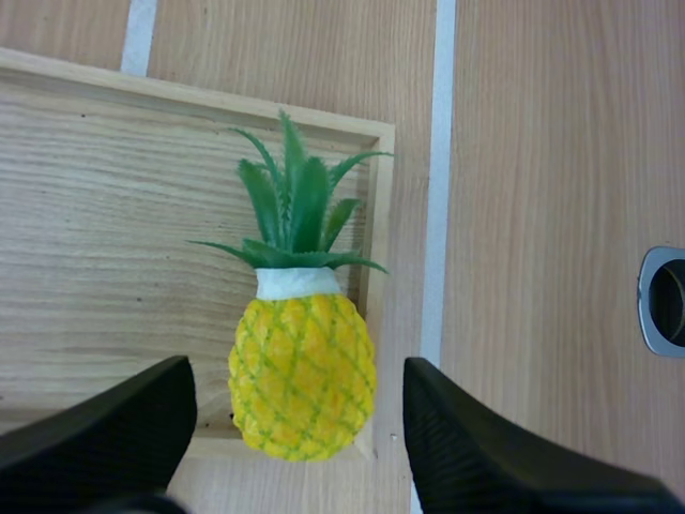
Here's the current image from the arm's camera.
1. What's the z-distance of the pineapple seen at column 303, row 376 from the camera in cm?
Approximately 14.1 cm
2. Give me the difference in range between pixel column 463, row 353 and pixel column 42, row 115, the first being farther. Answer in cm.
Approximately 4.2 cm
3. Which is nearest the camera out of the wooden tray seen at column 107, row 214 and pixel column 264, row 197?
Pixel column 264, row 197
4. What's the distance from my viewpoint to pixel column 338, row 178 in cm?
Approximately 16.9 cm
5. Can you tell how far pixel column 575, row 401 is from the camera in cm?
Approximately 23.8 cm
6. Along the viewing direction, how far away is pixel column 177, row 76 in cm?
Approximately 20.8 cm
